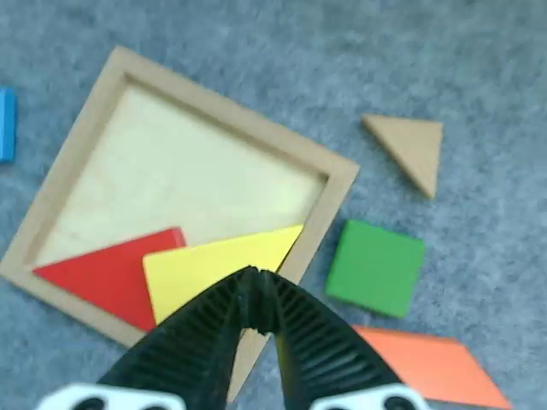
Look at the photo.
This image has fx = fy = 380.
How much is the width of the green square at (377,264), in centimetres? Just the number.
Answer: 3.5
